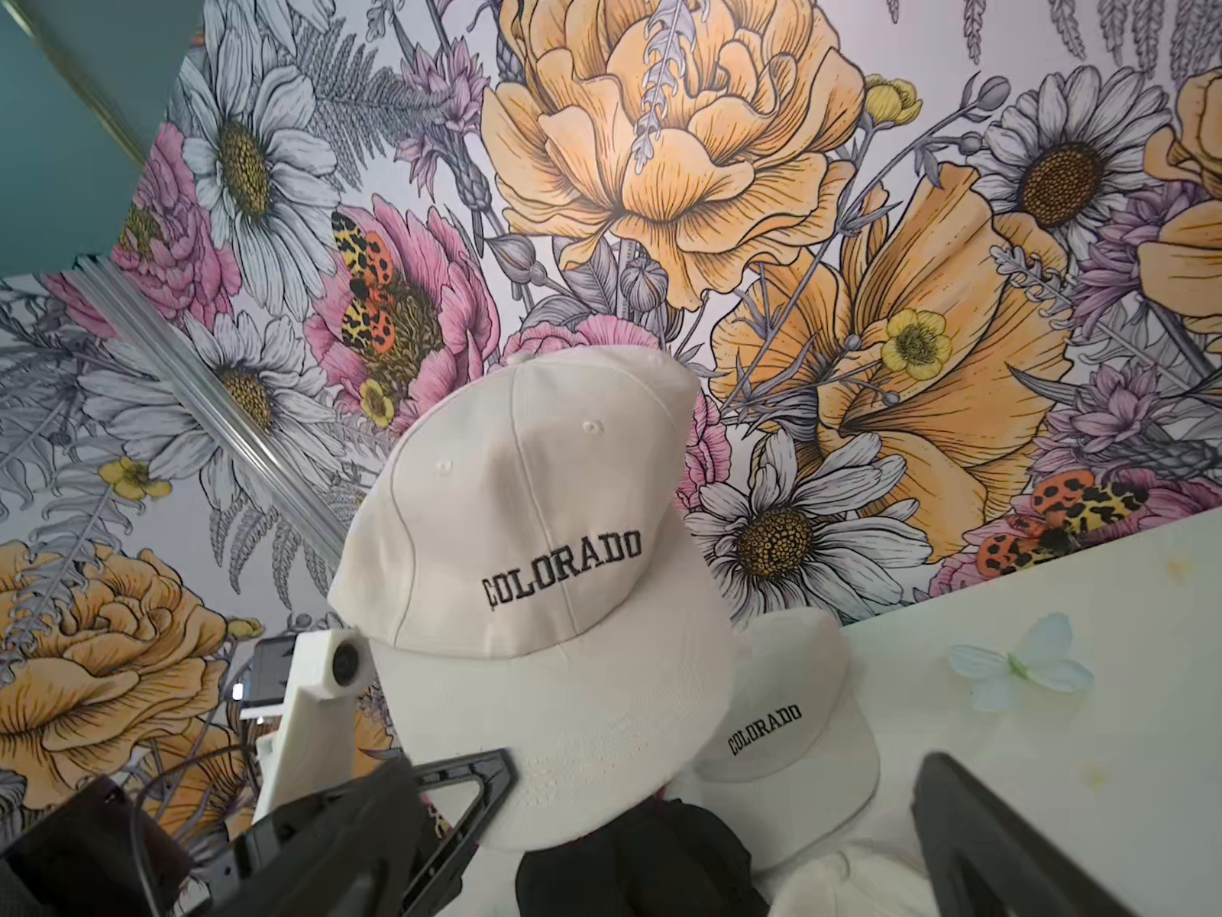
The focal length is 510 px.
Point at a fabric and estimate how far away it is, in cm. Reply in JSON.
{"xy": [666, 864], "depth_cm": 37.3}
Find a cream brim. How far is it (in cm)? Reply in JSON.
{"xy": [605, 708], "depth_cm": 24.1}
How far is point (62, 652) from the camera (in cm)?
56.6
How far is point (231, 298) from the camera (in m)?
0.700
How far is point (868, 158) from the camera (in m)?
0.432
